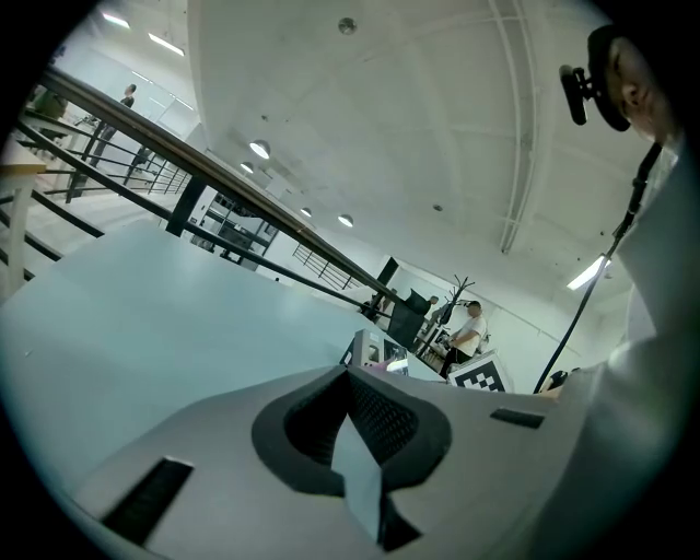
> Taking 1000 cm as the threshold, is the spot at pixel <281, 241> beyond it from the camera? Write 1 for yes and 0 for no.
0
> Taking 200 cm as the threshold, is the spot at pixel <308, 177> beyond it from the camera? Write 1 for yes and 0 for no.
1
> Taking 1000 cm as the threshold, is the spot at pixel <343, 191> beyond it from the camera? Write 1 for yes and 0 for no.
0
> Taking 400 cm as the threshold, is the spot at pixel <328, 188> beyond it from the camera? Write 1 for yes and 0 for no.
1
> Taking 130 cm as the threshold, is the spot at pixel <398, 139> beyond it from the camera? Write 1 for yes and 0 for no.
1
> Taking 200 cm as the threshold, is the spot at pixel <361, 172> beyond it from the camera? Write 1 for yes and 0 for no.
1
